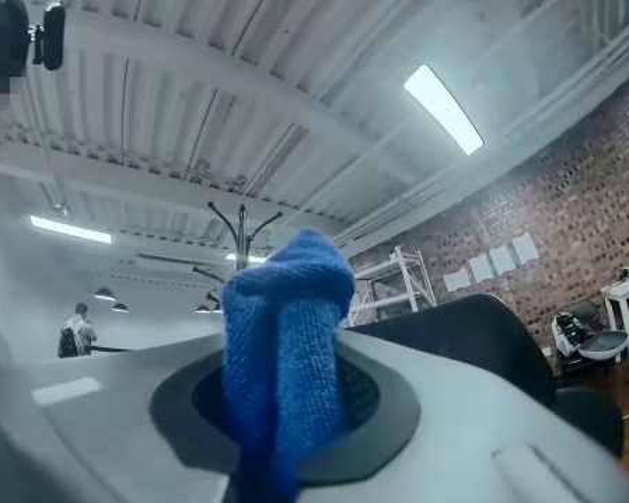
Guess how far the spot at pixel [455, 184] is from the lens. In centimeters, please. It's roughly 239.3cm from the lens.
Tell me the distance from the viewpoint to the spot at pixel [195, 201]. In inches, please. Its depth is about 86.9in.
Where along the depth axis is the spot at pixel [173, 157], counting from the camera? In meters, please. Around 1.802m.
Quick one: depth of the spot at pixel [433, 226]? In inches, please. Roughly 106.1in.
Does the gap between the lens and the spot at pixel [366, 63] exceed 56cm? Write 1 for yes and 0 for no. 1
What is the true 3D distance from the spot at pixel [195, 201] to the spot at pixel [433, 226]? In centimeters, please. About 307.5cm apart.
